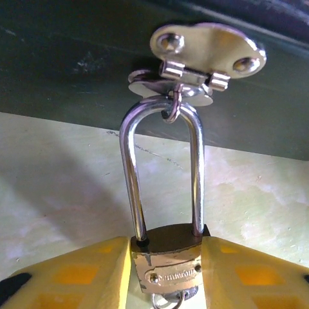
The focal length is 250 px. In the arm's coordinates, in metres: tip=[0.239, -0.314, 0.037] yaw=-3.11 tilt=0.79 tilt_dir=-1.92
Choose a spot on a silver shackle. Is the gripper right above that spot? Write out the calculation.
Silver shackle: pixel (132, 174)
Spot straight below the gripper: (165, 233)
Offset right in the picture: about -0.016 m
Offset up in the picture: about 0.021 m
Picture right, in the arm's axes = (cos(yaw), sin(yaw)) = (cos(-3.11), sin(-3.11)) = (-1.000, -0.032)
Picture up, in the arm's axes = (-sin(yaw), cos(yaw)) = (0.032, -1.000)
Move = offset right * picture right + offset up * picture up = -0.016 * (-1.000, -0.032) + 0.021 * (0.032, -1.000) = (0.017, -0.020) m
Target = tip + move = (0.239, -0.314) + (0.017, -0.020) = (0.256, -0.334) m
Length of the move = sqrt(0.017^2 + (-0.020)^2) = 0.026 m
Lined up (within 0.02 m)? 0.026 >= 0.02, so no
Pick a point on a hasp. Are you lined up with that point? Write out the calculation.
Hasp: pixel (208, 51)
Spot straight below the gripper: (165, 233)
Offset right in the picture: about -0.010 m (measured in the arm's xy plane; from this camera angle, the point appears right of the landing spot)
Offset up in the picture: about 0.042 m
Picture right, in the arm's axes = (cos(yaw), sin(yaw)) = (cos(-3.11), sin(-3.11)) = (-1.000, -0.032)
Picture up, in the arm's axes = (-sin(yaw), cos(yaw)) = (0.032, -1.000)
Move = offset right * picture right + offset up * picture up = -0.010 * (-1.000, -0.032) + 0.042 * (0.032, -1.000) = (0.011, -0.042) m
Target = tip + move = (0.239, -0.314) + (0.011, -0.042) = (0.250, -0.356) m
Length of the move = sqrt(0.011^2 + (-0.042)^2) = 0.043 m
Lined up (within 0.02 m)? 0.043 >= 0.02, so no
